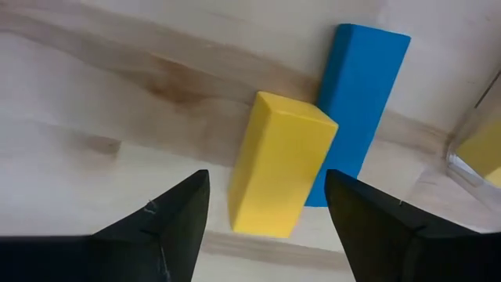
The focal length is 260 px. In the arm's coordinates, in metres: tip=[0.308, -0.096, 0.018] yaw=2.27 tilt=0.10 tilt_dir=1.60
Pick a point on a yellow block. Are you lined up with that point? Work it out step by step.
Yellow block: pixel (279, 164)
Spot straight below the gripper: (273, 179)
Gap right in the image ≈ 0.002 m
Gap up in the image ≈ 0.007 m
Image right, in the arm's axes = (cos(yaw), sin(yaw)) = (cos(2.27), sin(2.27)) = (-0.644, 0.765)
Image up, in the arm's axes = (-sin(yaw), cos(yaw)) = (-0.765, -0.644)
Move = gap right × image right + gap up × image up = 0.002 × (-0.644, 0.765) + 0.007 × (-0.765, -0.644) = (-0.007, -0.003) m
Target = tip + move = (0.308, -0.096) + (-0.007, -0.003) = (0.301, -0.099) m
Length of the move = √((-0.007)² + (-0.003)²) = 0.008 m
Lined up (within 0.02 m)? 0.008 < 0.02, so yes
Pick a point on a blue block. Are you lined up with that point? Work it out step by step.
Blue block: pixel (356, 102)
Spot straight below the gripper: (273, 179)
Gap right in the image ≈ 0.041 m
Gap up in the image ≈ 0.030 m
Image right, in the arm's axes = (cos(yaw), sin(yaw)) = (cos(2.27), sin(2.27)) = (-0.644, 0.765)
Image up, in the arm's axes = (-sin(yaw), cos(yaw)) = (-0.765, -0.644)
Move = gap right × image right + gap up × image up = 0.041 × (-0.644, 0.765) + 0.030 × (-0.765, -0.644) = (-0.049, 0.012) m
Target = tip + move = (0.308, -0.096) + (-0.049, 0.012) = (0.259, -0.084) m
Length of the move = √((-0.049)² + 0.012²) = 0.050 m
Lined up (within 0.02 m)? 0.050 ≥ 0.02, so no
